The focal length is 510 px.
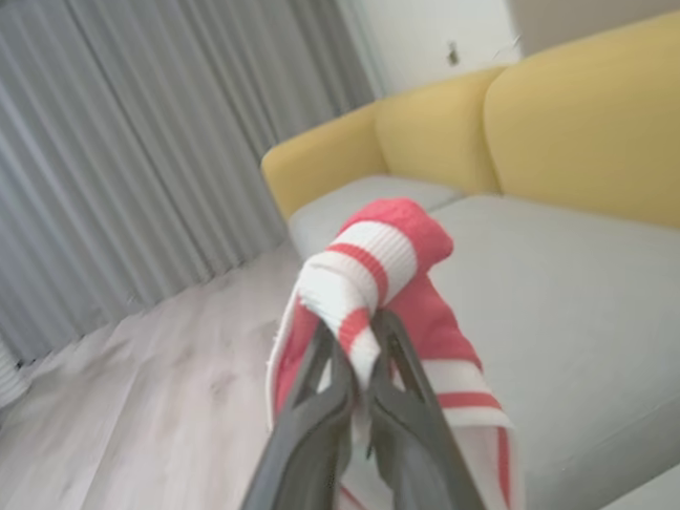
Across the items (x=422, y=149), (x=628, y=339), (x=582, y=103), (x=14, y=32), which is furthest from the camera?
(x=14, y=32)

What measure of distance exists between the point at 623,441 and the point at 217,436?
4.378 feet

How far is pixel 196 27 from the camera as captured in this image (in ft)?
11.23

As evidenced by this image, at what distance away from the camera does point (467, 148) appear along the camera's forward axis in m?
1.73

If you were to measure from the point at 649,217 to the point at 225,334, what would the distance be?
1932 mm

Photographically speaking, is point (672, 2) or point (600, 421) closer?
point (600, 421)

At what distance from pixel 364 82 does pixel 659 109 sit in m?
2.99

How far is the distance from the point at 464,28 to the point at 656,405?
1875mm

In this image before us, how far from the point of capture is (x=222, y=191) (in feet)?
11.96

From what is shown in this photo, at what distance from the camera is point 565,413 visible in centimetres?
60.5

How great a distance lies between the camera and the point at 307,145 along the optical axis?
278.3 centimetres

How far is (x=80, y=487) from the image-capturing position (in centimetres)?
167.8

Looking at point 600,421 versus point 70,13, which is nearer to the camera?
point 600,421

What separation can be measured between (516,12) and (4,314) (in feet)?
11.88

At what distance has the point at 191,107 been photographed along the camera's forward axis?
3.51 metres

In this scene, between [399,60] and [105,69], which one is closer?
[399,60]

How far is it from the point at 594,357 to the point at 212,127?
10.788 feet

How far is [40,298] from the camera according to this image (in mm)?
3553

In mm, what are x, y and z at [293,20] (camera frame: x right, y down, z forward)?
(-308, -1574, 3531)

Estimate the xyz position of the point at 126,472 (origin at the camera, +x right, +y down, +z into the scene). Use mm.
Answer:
(-693, 709, 1642)

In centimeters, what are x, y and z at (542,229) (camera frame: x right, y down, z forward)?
(44.9, -5.7, 112.5)

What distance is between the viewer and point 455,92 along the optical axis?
1.77 metres

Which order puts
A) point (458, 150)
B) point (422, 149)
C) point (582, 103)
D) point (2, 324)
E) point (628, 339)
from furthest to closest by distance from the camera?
point (2, 324), point (422, 149), point (458, 150), point (582, 103), point (628, 339)
